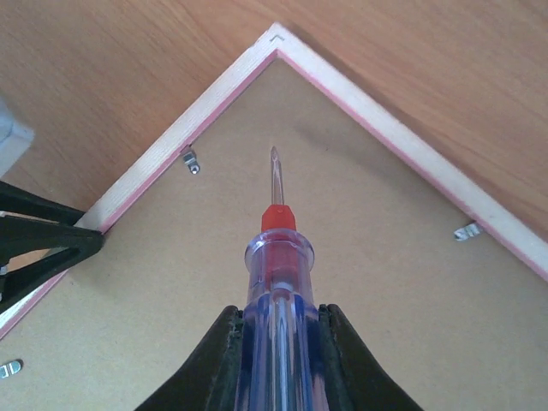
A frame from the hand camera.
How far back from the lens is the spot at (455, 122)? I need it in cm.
~23.9 cm
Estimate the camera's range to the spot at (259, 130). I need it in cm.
~24.7 cm
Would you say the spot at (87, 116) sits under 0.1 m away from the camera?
No
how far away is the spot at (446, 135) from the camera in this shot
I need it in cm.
~23.8 cm
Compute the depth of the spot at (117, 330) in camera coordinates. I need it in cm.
~23.1 cm
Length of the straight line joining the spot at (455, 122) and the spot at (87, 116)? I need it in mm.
~276 mm
